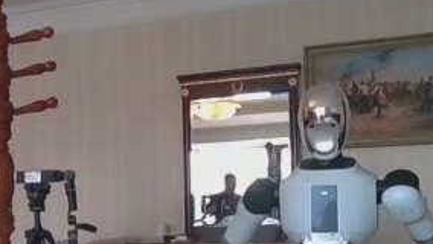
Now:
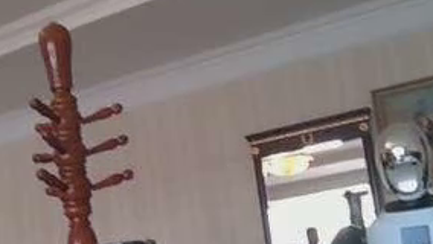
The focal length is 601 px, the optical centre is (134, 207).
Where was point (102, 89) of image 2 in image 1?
[34, 9]
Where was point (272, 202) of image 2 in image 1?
[195, 145]
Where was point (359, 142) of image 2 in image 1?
[285, 96]
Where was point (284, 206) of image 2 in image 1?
[206, 150]
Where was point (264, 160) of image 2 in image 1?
[193, 103]
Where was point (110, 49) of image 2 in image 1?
out of view
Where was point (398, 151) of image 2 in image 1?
[320, 111]
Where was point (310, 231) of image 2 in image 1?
[228, 177]
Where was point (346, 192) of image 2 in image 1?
[268, 144]
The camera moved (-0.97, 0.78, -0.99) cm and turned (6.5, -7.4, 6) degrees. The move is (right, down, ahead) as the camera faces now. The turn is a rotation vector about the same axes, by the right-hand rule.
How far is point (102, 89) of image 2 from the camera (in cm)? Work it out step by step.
Match in image 1: (34, 9)
Lens distortion: small
Without the rotation = (34, 9) rotated by (-6.5, 7.4, -6) degrees = (98, 91)
Disparity in x = 98 - 102 = -4 px, too small to triangulate
Depth ≈ 433.1 cm
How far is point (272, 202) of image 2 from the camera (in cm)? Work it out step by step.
Match in image 1: (195, 145)
Lens distortion: small
Without the rotation = (195, 145) rotated by (-6.5, 7.4, -6) degrees = (271, 203)
Disparity in x = 271 - 272 = -1 px, too small to triangulate
Depth ≈ 365.0 cm
